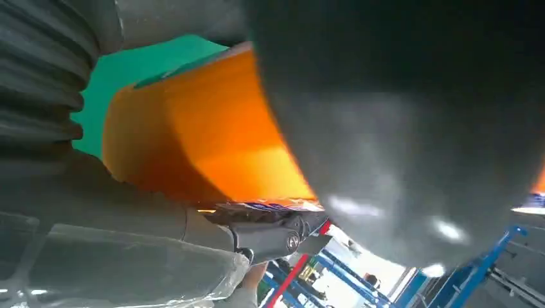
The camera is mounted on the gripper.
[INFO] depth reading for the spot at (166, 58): 29.2 cm
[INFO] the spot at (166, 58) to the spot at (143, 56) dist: 2.7 cm
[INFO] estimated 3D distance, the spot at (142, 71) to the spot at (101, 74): 4.1 cm
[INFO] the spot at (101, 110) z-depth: 26.3 cm
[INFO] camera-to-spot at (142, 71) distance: 27.6 cm
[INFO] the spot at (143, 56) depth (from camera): 26.9 cm
